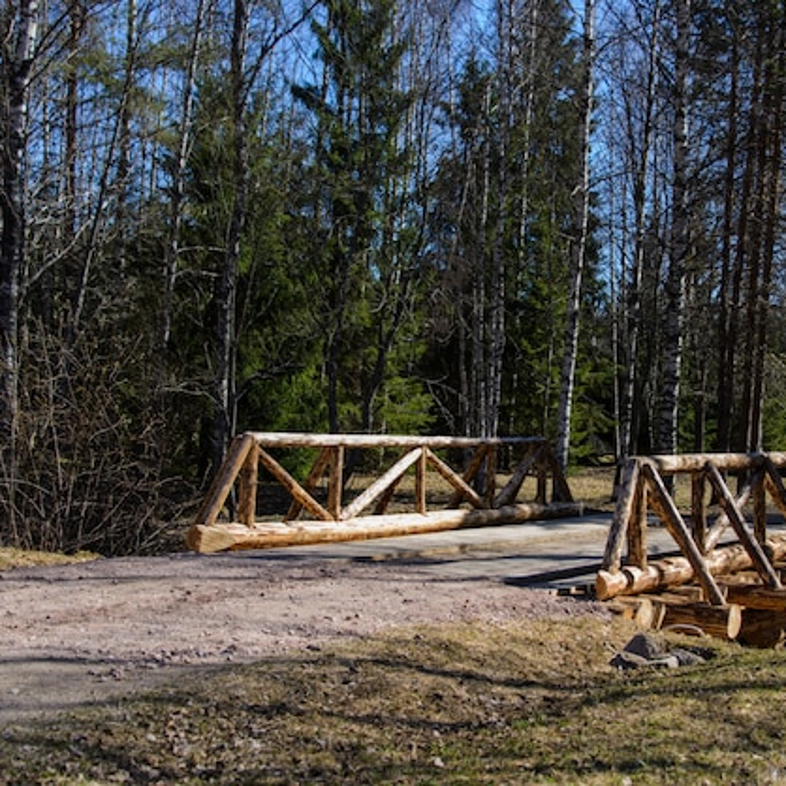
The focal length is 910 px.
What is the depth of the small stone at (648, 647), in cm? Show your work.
Opposite edges: (630, 639), (667, 652)
Physical size ≈ 28.5 cm
Size in pixels = √((667 - 630)² + (652 - 639)²) = 39 px
Depth = focal length · physical size / size in pixels = 910 · 28.5 / 39 = 665.0 cm
